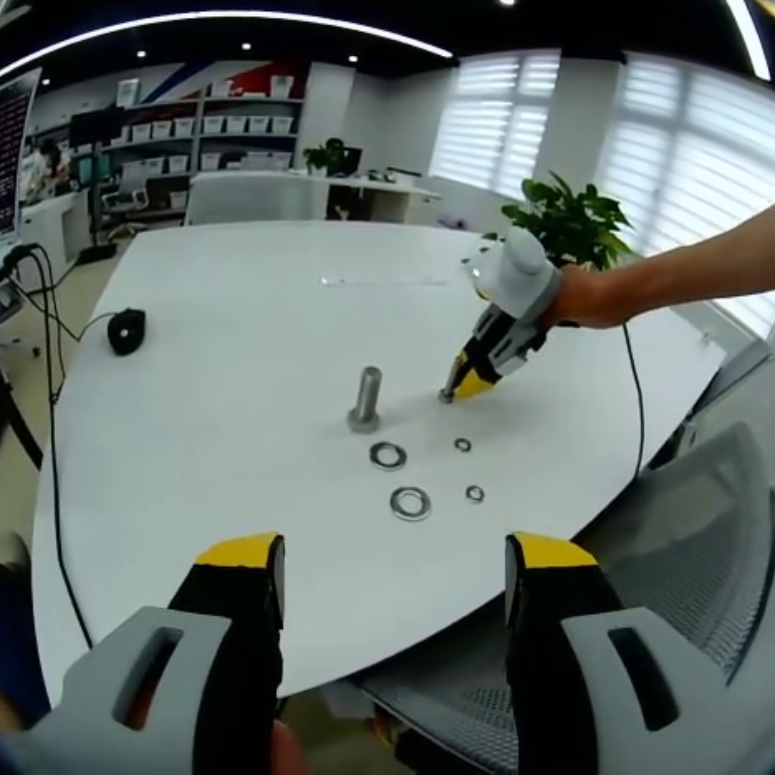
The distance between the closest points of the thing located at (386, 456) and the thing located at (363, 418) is 16 millimetres.
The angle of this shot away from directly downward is 53 deg.
